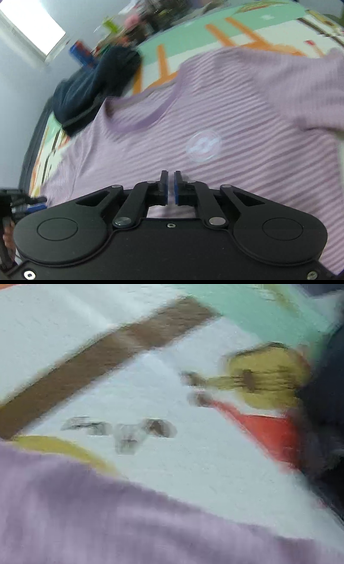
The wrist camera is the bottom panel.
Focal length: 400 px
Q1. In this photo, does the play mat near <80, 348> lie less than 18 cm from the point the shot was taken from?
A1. No

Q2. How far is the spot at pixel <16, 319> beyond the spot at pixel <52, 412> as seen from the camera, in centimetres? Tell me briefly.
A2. The spot at pixel <16, 319> is farther by 3.3 cm.

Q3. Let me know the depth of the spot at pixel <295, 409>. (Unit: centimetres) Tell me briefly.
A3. Roughly 34.5 cm.

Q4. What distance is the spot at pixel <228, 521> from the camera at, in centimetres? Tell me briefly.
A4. Depth: 21.8 cm.

